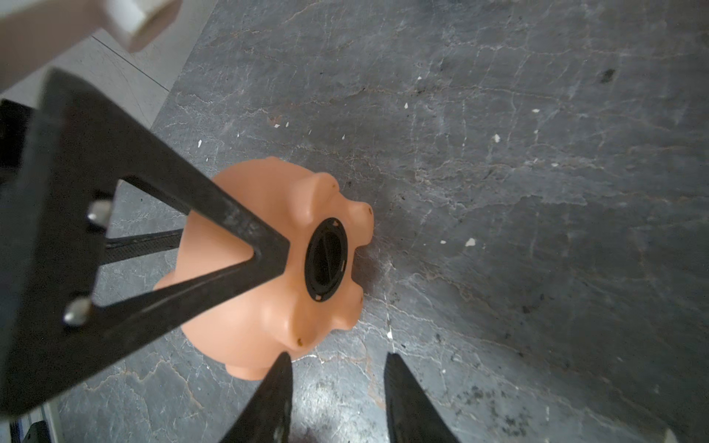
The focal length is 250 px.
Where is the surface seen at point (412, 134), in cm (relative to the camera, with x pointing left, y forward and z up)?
(-5.6, 19.6, 6.5)

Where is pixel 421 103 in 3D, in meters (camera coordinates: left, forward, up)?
(-0.065, 0.199, 0.089)

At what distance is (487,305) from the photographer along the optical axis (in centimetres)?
14.9

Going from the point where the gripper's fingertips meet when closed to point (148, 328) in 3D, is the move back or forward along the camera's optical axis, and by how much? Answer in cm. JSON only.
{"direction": "back", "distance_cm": 2.6}

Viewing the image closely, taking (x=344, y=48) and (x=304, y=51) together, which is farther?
(x=304, y=51)

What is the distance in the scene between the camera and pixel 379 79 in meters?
0.223

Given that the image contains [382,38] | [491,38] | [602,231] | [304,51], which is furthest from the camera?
[304,51]

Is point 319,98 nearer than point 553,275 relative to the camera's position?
No

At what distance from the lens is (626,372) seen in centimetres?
11.9

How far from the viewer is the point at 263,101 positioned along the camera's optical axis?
0.286 m

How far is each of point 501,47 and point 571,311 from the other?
6.76 inches

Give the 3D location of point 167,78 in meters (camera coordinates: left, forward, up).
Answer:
(0.311, 0.445, 0.241)

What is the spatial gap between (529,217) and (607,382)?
3.25 inches

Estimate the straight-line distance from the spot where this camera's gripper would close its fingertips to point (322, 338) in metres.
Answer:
0.033

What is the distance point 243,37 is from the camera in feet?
1.104

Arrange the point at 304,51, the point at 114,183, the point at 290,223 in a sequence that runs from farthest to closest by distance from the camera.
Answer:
the point at 304,51, the point at 290,223, the point at 114,183

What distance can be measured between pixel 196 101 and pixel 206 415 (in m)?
0.353

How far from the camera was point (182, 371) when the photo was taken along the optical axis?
0.242 meters

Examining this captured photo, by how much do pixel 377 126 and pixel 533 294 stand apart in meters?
0.156

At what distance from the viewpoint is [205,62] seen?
0.364 meters

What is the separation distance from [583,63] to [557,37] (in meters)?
0.026

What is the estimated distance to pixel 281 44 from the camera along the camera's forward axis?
0.973ft

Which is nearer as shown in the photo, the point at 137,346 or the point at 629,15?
the point at 137,346

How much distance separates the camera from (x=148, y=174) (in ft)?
0.198

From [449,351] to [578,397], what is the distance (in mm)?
60

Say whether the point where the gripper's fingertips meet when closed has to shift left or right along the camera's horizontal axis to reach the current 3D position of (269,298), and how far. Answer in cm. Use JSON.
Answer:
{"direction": "left", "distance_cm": 3.1}

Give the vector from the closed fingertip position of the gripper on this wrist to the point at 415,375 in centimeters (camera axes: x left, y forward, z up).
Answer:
(-4.6, 6.1, -4.0)
